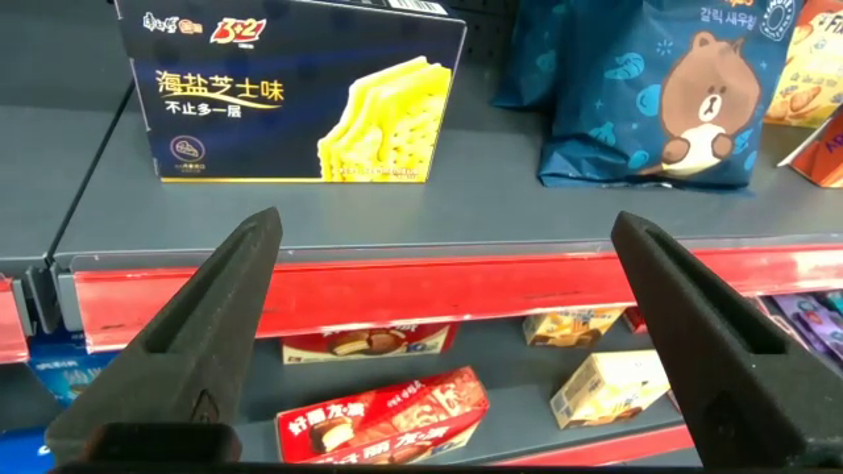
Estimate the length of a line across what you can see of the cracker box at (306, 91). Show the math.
Real span ≈ 16.7 cm
Opposite edges: (137, 91), (449, 91)
Span in the image = 449 - 137 = 312 px
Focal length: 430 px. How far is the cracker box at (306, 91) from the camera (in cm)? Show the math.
Distance from the camera = focal length · real span / span in the image = 430 · 16.7 / 312 = 23.0 cm
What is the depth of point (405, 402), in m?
0.514
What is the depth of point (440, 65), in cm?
24.4
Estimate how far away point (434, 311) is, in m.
0.266
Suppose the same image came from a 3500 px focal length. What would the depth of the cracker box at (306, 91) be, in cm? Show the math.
Distance from the camera = focal length · real span / span in the image = 3500 · 16.7 / 312 = 187.3 cm
